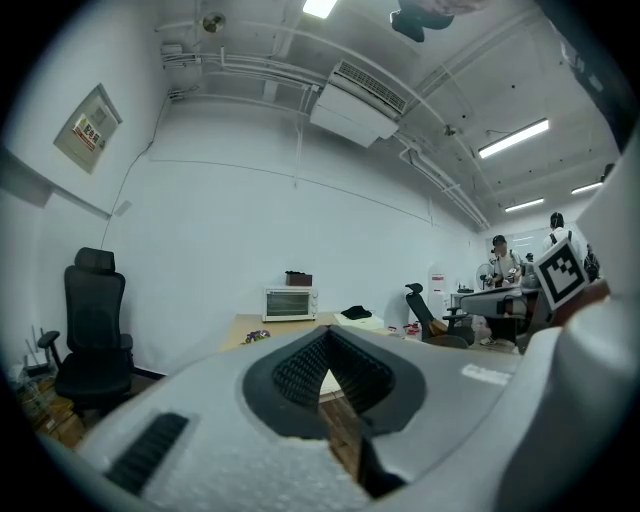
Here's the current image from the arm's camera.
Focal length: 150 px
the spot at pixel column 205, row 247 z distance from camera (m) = 1.08
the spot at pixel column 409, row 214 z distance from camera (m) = 2.19
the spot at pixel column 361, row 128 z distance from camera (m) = 1.47
